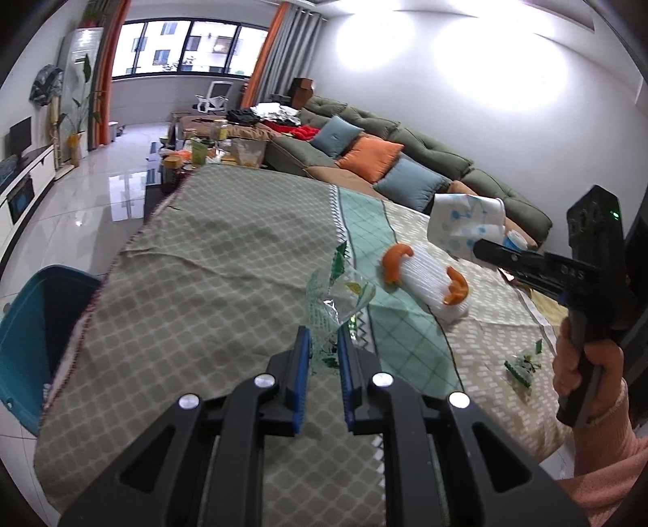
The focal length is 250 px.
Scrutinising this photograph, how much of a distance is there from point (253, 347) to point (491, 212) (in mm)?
237

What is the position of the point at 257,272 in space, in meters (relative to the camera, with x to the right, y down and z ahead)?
(-0.054, 0.001, 0.195)

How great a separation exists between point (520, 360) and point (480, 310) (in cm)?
9.4

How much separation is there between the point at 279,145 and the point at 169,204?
1.964m

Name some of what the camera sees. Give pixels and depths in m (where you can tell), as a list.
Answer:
- cluttered coffee table [210,146]
- small green wrapper scrap [522,363]: 0.231 m
- cloth-covered table [210,283]: 0.169 m
- teal trash bin [28,324]

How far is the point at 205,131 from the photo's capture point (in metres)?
1.407

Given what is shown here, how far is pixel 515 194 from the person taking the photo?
1.164 metres

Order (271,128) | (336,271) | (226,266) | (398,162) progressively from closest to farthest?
(336,271) → (226,266) → (398,162) → (271,128)

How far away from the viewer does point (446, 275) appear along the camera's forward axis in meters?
0.287

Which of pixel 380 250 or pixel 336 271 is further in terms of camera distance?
pixel 380 250

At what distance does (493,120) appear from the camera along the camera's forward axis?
4.149 ft

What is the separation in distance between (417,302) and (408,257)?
0.195ft

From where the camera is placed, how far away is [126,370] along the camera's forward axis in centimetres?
9.8

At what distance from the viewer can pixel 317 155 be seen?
1.848 m

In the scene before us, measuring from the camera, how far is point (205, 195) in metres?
0.253

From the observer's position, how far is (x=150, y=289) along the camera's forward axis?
0.144m

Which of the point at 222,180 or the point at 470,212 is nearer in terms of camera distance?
the point at 470,212

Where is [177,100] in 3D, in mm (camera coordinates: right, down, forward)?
(-2324, -2681, 2702)
